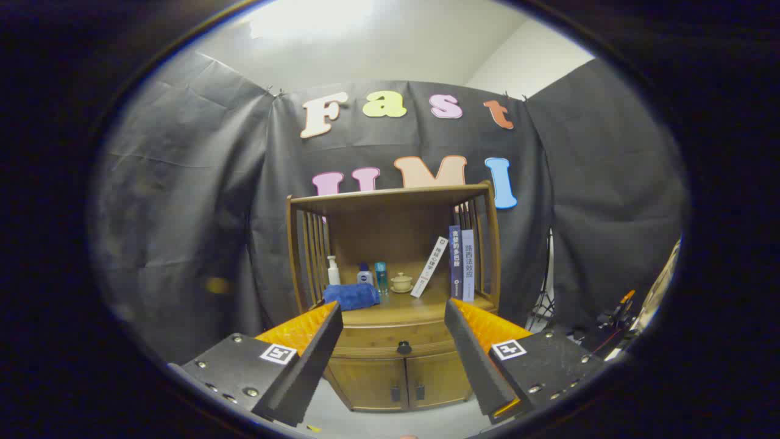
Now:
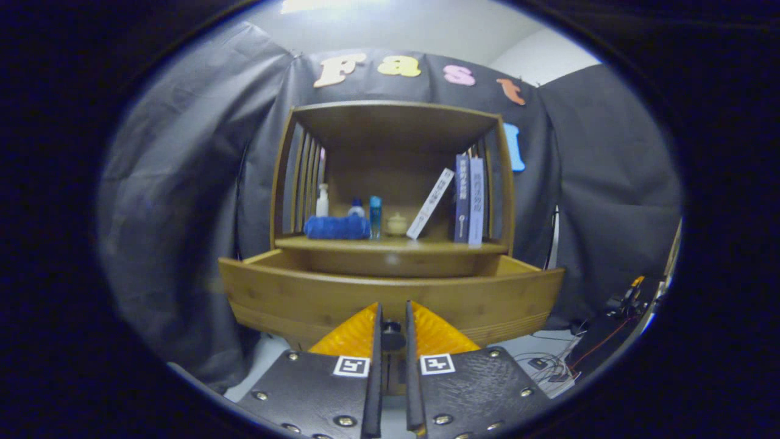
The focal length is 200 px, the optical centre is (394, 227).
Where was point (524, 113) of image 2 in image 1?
[514, 139]
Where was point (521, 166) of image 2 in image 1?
[513, 201]
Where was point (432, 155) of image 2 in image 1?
[426, 209]
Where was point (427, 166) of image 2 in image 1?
[423, 222]
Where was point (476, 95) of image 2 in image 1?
[464, 128]
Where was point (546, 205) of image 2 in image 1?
[540, 231]
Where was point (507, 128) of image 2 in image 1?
[497, 167]
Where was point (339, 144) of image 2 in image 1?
[338, 213]
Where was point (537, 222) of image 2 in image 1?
[530, 253]
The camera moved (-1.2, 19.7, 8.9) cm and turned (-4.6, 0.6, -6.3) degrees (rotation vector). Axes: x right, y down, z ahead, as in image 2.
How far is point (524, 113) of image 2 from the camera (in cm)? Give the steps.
Same point in image 1: (514, 139)
Lens distortion: too large to triangulate
Depth ≈ 82.1 cm
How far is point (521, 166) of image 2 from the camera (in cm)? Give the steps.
Same point in image 1: (513, 201)
Lens distortion: too large to triangulate
Depth ≈ 81.0 cm
